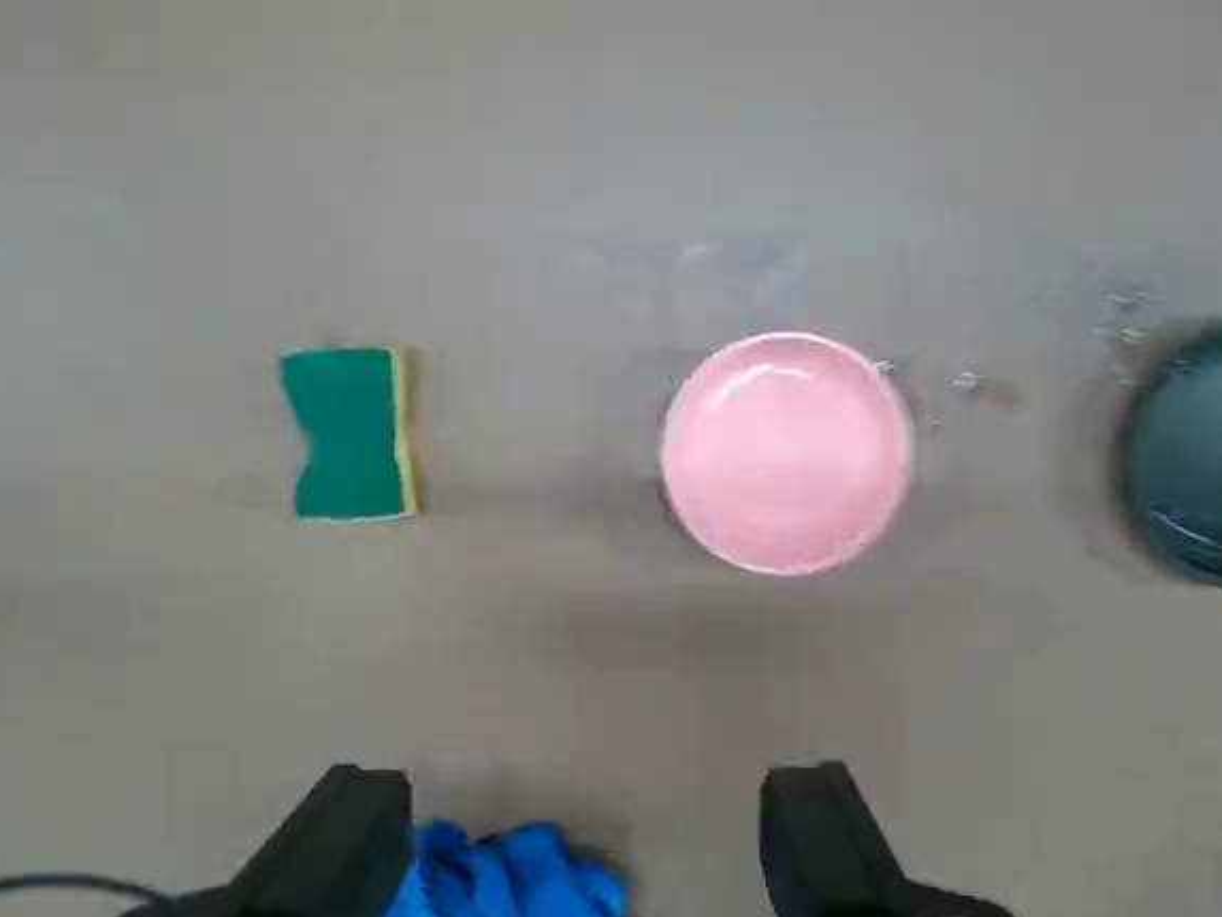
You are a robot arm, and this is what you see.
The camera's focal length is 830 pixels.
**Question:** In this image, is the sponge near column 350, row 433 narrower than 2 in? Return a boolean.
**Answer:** False

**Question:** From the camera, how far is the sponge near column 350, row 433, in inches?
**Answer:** 19.4 in.

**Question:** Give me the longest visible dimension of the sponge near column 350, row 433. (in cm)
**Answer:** 10.1 cm.

